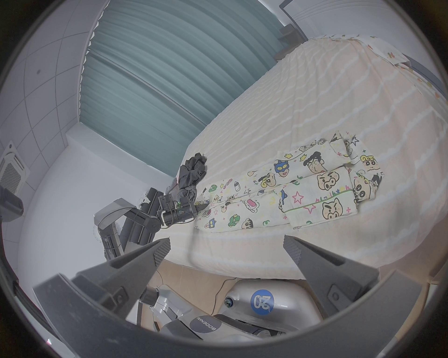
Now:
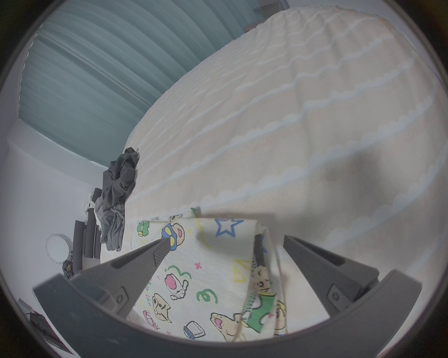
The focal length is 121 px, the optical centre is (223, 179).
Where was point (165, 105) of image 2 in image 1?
[221, 125]
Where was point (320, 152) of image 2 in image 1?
[293, 143]
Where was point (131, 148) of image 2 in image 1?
[199, 153]
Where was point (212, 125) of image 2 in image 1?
[256, 138]
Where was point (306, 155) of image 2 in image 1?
[289, 145]
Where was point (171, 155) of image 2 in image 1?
[234, 153]
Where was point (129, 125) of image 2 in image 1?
[186, 139]
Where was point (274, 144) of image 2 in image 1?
[279, 143]
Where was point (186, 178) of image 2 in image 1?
[244, 161]
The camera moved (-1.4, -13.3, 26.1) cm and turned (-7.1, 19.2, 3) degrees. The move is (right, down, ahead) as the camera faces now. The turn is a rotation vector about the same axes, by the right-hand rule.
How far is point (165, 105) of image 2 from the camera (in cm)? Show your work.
Same point in image 1: (221, 125)
Lens distortion: too large to triangulate
Depth ≈ 60.6 cm
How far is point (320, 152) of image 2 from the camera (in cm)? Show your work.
Same point in image 1: (293, 143)
Lens distortion: too large to triangulate
Depth ≈ 10.8 cm
